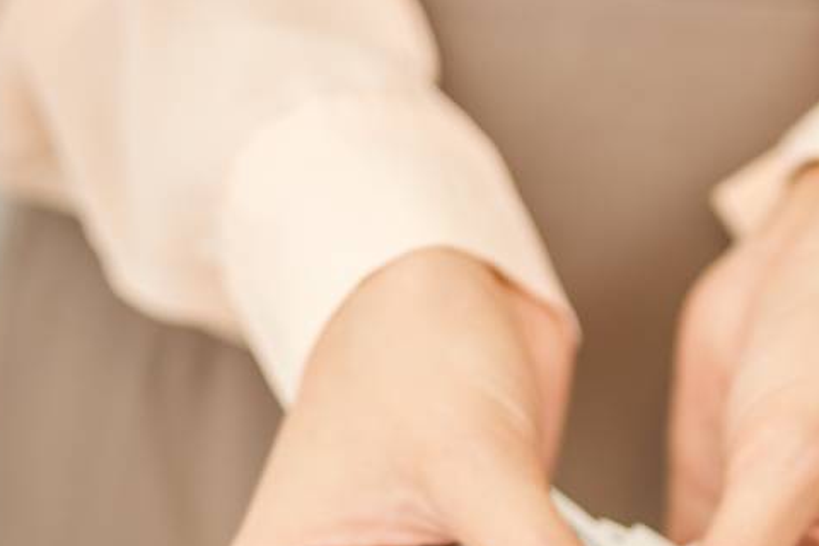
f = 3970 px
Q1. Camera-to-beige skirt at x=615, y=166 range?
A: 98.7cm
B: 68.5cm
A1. A: 98.7cm

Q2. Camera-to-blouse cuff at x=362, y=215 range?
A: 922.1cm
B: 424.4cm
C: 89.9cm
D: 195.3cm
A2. C: 89.9cm

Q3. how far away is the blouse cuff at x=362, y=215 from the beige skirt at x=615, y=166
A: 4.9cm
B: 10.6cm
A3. B: 10.6cm

